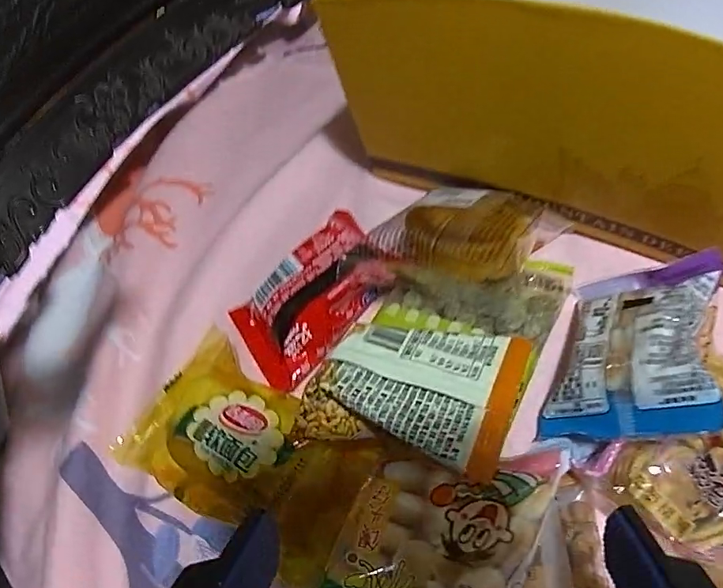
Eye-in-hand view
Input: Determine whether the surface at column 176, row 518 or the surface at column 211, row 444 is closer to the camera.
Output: the surface at column 211, row 444
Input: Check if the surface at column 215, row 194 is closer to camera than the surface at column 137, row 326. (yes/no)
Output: no
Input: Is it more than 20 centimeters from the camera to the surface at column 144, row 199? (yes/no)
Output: yes
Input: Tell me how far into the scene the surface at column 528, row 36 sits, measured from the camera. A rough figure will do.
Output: 16 centimeters
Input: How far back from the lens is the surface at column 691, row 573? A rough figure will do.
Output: 6 centimeters
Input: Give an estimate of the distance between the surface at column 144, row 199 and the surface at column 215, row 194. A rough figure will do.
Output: 5 centimeters
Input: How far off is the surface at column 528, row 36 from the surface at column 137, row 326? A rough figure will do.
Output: 25 centimeters
